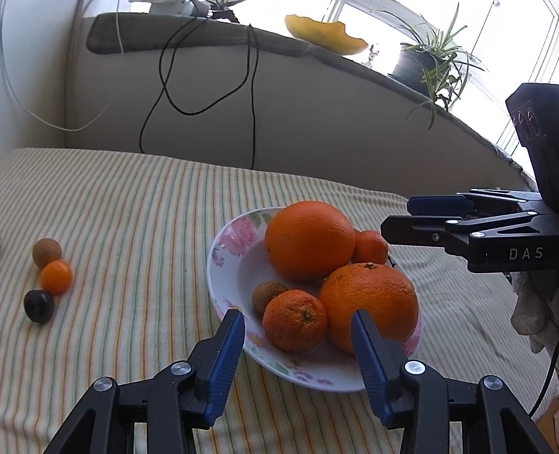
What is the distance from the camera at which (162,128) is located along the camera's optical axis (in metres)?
0.47

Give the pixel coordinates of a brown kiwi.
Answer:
[267,294]

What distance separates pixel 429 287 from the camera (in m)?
0.28

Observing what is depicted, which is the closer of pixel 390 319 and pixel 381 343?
pixel 381 343

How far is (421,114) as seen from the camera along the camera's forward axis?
0.54m

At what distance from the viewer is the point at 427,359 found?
0.650 feet

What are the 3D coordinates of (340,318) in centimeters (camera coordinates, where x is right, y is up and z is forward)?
(3.7, -5.5, 15.8)

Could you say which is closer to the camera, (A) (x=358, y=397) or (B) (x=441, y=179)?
(A) (x=358, y=397)

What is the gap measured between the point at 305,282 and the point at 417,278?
0.524ft

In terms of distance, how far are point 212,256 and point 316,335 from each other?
8.6 centimetres

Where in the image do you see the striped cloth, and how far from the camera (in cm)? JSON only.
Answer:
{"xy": [125, 216], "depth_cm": 23.1}

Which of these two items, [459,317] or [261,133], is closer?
[459,317]

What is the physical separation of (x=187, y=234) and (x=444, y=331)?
0.894ft

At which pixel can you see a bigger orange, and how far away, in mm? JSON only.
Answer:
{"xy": [309, 239], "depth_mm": 194}

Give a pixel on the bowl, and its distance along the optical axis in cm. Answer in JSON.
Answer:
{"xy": [232, 256], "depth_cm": 20.2}

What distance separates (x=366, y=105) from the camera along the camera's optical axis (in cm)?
51.3

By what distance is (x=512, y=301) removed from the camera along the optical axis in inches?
11.93

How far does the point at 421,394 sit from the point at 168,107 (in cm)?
53.0

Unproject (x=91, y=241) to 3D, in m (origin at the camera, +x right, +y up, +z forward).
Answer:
(-0.163, -0.009, 0.197)

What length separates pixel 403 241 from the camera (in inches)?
6.33

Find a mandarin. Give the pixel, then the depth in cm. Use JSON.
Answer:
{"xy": [294, 320], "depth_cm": 14.8}

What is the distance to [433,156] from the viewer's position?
24.24 inches

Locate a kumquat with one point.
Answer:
(56, 276)
